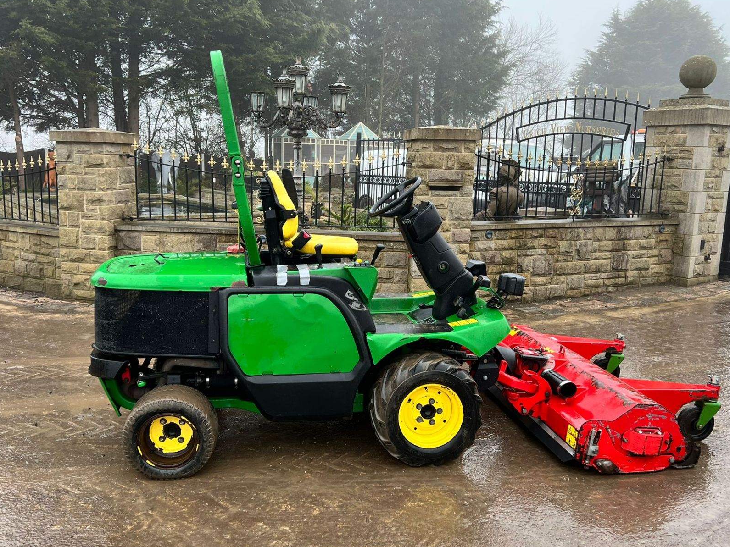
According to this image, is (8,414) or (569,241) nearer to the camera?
(8,414)

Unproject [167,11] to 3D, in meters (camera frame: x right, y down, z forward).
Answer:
(-6.11, -8.13, 19.03)

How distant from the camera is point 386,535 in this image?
9.92 ft

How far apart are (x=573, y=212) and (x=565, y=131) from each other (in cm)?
182

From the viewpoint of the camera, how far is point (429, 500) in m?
3.35

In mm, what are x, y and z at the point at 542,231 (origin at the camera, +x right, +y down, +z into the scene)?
(2318, -552, 8113)

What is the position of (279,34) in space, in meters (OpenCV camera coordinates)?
(-3.01, -8.45, 21.72)

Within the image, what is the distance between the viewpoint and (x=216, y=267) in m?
3.72

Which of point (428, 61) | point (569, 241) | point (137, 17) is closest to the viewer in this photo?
point (569, 241)

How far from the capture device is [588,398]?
3.76 meters

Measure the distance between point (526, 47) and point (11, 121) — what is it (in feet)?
112

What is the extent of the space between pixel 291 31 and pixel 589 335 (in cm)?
1895

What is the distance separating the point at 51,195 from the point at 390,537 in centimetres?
1285

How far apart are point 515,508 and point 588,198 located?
7.12 metres

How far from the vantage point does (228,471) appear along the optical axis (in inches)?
143

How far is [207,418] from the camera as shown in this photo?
3.44 m

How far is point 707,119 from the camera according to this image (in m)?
8.67

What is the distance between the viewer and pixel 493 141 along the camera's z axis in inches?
974

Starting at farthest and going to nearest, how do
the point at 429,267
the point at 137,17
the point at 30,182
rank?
the point at 137,17
the point at 30,182
the point at 429,267

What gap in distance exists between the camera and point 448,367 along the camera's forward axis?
359cm

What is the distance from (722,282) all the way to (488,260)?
13.9ft

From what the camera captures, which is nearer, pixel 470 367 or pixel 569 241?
pixel 470 367
